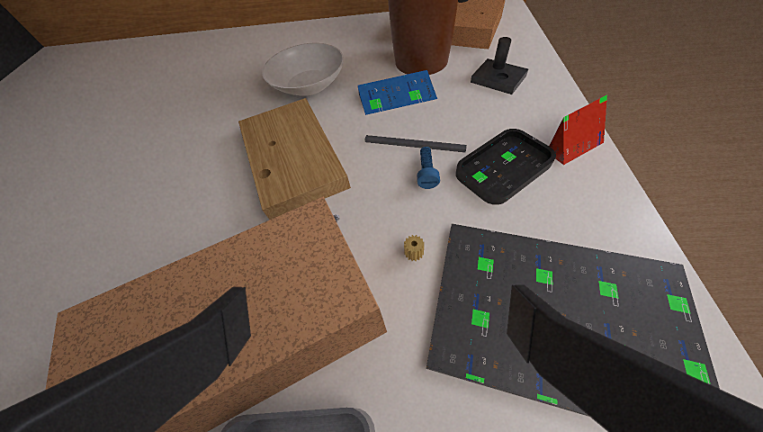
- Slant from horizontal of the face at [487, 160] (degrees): 0
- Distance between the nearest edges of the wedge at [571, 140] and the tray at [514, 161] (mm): 5
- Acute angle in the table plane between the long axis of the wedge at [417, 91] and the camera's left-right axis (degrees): 13
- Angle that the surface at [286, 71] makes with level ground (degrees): 41
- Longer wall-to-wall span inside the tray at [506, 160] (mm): 115
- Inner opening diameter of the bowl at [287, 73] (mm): 147
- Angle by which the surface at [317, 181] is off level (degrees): 1
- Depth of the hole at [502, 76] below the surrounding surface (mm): 5
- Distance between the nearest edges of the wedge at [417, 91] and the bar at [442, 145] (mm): 59
